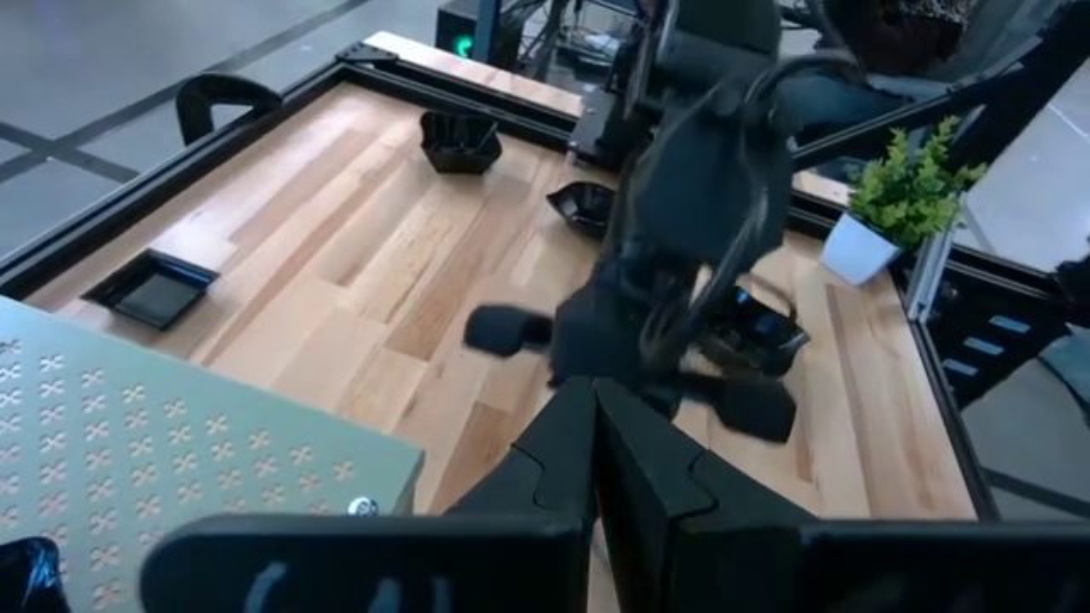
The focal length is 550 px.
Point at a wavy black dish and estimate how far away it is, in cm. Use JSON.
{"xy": [460, 145], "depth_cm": 60.4}
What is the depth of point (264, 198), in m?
0.511
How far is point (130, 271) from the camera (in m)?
0.403
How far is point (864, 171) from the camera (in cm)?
58.5
